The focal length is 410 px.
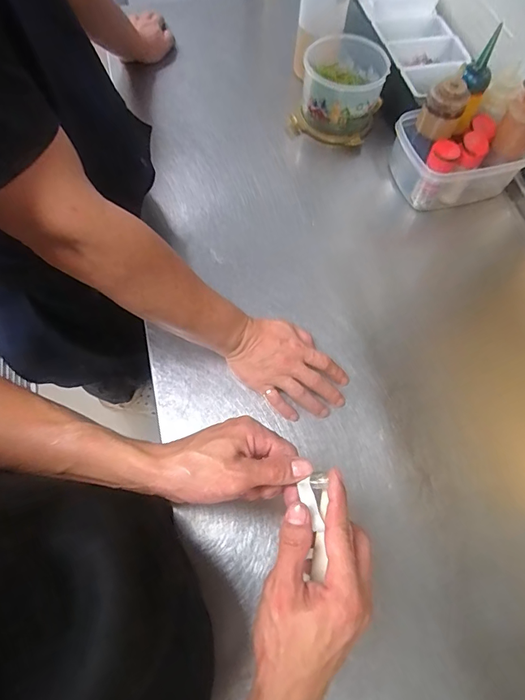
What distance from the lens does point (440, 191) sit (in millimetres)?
674

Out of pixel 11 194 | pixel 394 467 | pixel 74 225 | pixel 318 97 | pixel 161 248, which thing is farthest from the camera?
pixel 318 97

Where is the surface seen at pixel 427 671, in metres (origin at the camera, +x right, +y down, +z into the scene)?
(0.172, 0.335, 0.426)

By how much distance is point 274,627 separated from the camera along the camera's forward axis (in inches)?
11.13

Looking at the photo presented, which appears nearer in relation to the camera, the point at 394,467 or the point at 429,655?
the point at 429,655

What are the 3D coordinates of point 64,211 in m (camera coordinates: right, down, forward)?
(-0.161, -0.112, 0.332)

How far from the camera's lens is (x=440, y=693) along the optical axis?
1.373ft

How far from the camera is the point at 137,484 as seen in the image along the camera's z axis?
0.323 meters

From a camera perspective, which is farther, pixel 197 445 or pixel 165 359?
pixel 165 359

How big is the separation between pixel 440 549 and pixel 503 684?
13.1cm

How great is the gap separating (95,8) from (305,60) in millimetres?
409

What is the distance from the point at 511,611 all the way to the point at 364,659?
0.177 m

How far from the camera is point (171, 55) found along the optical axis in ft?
2.860

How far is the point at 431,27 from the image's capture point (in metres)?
0.792

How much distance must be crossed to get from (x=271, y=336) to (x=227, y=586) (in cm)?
29.9

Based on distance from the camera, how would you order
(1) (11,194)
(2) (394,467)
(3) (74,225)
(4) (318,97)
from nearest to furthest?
(1) (11,194) → (3) (74,225) → (2) (394,467) → (4) (318,97)

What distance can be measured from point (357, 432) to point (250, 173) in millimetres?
518

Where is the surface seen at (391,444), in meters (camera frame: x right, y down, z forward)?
(0.169, 0.125, 0.539)

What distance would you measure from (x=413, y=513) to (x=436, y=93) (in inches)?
22.89

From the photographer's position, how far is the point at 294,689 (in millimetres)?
271

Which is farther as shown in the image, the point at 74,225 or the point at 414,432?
the point at 414,432

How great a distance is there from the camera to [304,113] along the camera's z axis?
29.82 inches

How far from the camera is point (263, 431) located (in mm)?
352
